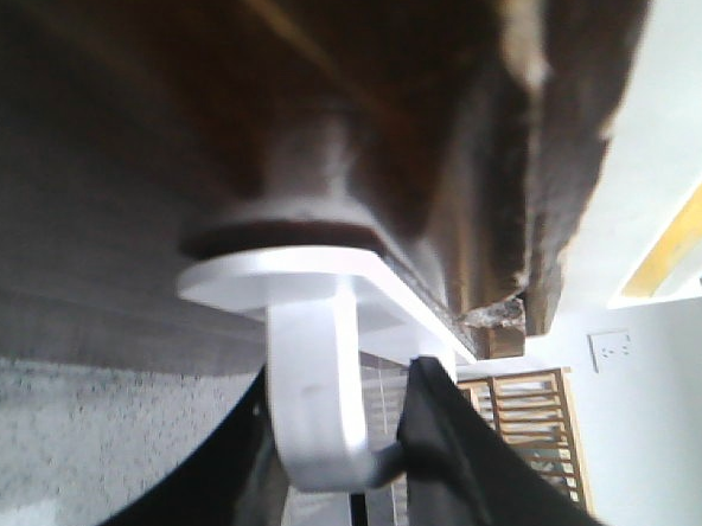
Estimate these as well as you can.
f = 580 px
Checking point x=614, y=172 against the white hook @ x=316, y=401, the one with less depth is the white hook @ x=316, y=401.
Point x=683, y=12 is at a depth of 0.063 metres.
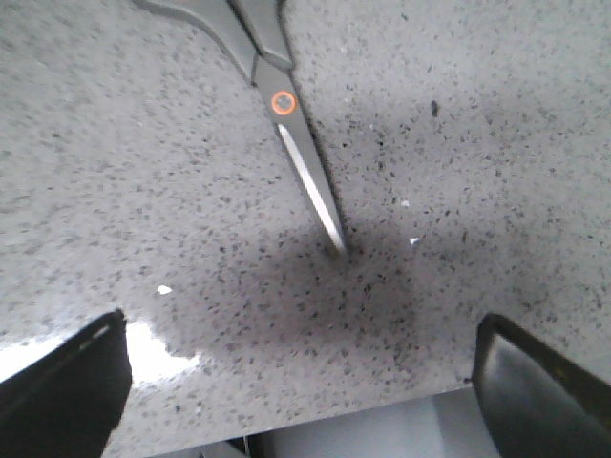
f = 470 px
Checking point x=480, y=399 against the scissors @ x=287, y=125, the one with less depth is point x=480, y=399.
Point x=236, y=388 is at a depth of 0.204 metres.
